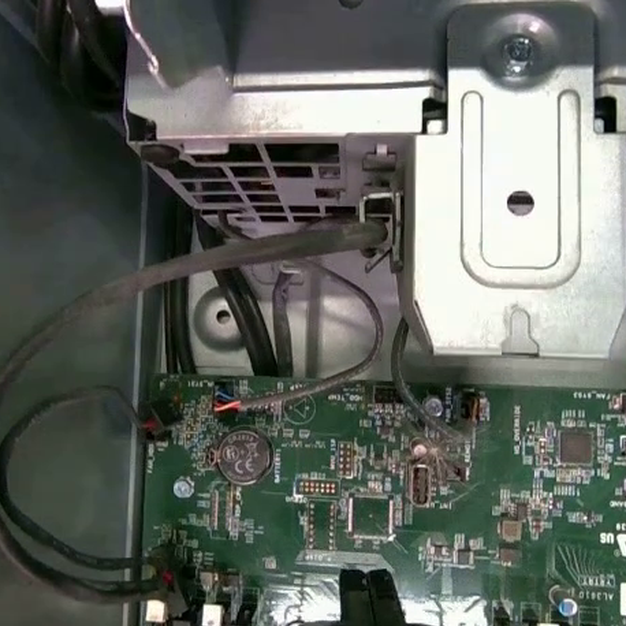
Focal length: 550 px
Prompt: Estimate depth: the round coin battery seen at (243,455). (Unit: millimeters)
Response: 204

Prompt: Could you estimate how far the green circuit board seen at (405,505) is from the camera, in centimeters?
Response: 20.3

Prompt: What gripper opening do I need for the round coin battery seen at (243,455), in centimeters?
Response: 2.1

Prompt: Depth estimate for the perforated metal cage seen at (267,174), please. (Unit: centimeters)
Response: 16.5

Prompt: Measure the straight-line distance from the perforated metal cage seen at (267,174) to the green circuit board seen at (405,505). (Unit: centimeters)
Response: 12.8

